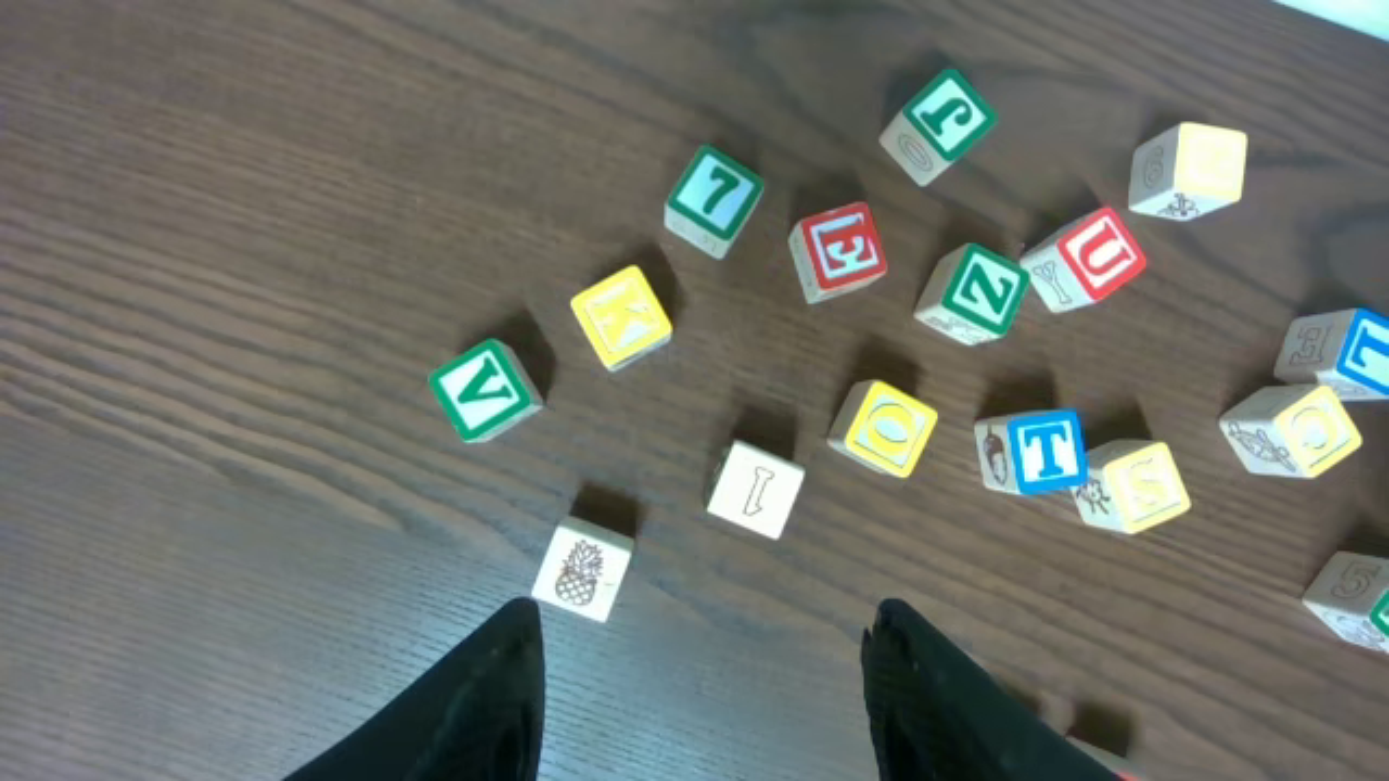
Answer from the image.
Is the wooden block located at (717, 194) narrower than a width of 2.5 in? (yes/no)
yes

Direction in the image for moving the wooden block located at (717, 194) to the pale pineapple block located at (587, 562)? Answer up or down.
down

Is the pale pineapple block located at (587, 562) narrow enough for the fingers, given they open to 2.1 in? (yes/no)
yes

